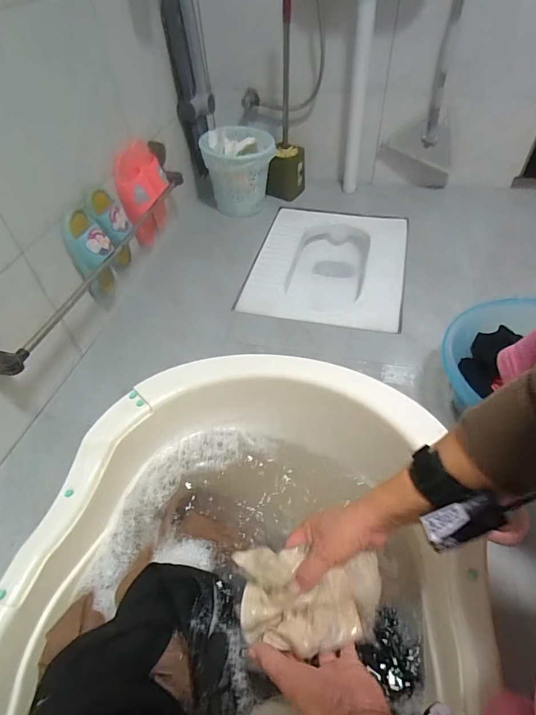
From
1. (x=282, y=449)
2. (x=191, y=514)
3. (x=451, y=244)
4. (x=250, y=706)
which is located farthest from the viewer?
(x=451, y=244)

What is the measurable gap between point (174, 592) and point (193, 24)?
1.395 m

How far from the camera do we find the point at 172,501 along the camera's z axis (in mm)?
571

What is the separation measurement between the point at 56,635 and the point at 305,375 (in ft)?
1.466

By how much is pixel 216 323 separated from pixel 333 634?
743 millimetres

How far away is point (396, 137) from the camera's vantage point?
138.4 cm

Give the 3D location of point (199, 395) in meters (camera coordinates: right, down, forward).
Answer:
(-0.106, 0.061, 0.617)

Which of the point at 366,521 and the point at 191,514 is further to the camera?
the point at 191,514

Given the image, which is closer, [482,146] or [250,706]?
[250,706]

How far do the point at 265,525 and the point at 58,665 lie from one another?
277mm

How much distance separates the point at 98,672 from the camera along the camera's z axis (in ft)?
1.295

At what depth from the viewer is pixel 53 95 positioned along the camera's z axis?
79.3cm

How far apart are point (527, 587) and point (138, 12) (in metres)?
1.412

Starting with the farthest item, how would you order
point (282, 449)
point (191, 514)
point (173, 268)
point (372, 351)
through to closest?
point (173, 268), point (372, 351), point (282, 449), point (191, 514)

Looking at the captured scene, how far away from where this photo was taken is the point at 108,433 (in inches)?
21.96

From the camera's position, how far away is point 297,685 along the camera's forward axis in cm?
34.2

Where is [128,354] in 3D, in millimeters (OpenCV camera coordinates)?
(-323, -4, 933)

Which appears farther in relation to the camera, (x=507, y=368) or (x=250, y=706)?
(x=507, y=368)

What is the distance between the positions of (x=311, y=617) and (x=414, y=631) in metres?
0.120

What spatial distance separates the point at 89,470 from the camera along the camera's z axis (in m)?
0.523

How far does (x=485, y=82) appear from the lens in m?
1.277

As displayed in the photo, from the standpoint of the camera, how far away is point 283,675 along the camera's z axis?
1.155 feet

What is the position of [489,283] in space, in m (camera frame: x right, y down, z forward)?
(0.669, -0.221, 1.204)
